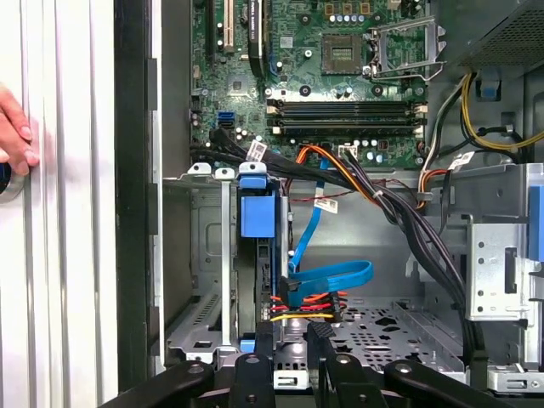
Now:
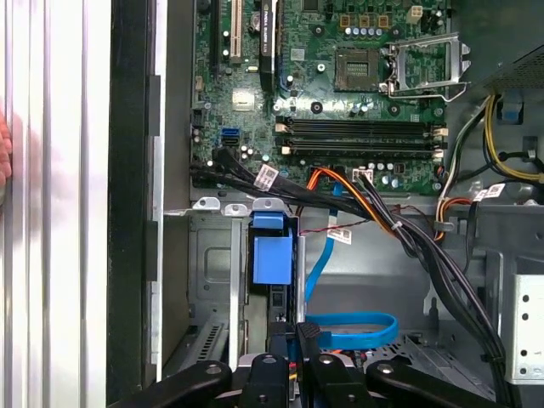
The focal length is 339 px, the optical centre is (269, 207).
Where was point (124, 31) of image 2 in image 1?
[125, 20]
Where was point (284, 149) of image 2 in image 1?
[275, 129]
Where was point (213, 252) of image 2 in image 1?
[213, 228]
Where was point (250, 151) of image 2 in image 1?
[244, 133]
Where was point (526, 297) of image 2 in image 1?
[481, 243]
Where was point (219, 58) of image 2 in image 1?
[214, 48]
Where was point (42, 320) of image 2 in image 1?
[60, 294]
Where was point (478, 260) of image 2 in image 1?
[459, 229]
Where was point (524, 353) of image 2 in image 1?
[480, 293]
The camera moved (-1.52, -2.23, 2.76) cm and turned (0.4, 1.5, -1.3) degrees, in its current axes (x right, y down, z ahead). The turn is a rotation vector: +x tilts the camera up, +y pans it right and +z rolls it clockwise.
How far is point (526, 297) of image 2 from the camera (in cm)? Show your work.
In image 1: (481, 243)
Lens distortion: small
Corrected for the turn = (481, 243) rotated by (-0.4, -1.5, 1.3) degrees = (468, 249)
Parallax in x = 468 - 526 = -58 px
Pixels from centre = 468 - 269 = 199 px
Depth = (focal length · move right - pixels from centre · move ahead) / parallax = (339 · (-1.52) - 199 · 2.76) / (-58) = (-515.28 - 549.24) / (-58) = -1064.52 / (-58) = 18.4 cm
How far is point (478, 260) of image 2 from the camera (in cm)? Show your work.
In image 1: (459, 229)
Lens distortion: small
Corrected for the turn = (459, 229) rotated by (-0.4, -1.5, 1.3) degrees = (447, 235)
Parallax in x = 447 - 478 = -31 px
Pixels from centre = 447 - 269 = 178 px
Depth = (focal length · move right - pixels from centre · move ahead) / parallax = (339 · (-1.52) - 178 · 2.76) / (-31) = (-515.28 - 491.28) / (-31) = -1006.56 / (-31) = 32.5 cm
